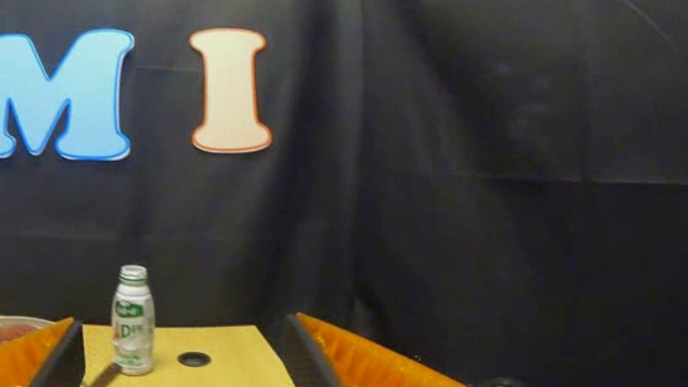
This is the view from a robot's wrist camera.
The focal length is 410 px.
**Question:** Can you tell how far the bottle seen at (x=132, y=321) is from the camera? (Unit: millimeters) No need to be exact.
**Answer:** In camera coordinates, the bottle seen at (x=132, y=321) has a depth of 470 millimeters.

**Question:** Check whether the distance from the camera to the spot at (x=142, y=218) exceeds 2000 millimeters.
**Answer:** No

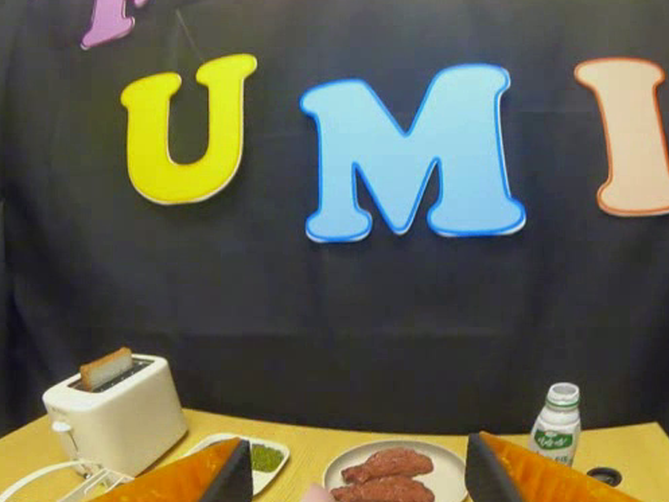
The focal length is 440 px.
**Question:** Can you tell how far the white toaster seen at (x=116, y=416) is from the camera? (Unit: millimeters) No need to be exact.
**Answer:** In camera coordinates, the white toaster seen at (x=116, y=416) has a depth of 528 millimeters.

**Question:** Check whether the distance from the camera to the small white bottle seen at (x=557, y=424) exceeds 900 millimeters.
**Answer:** No

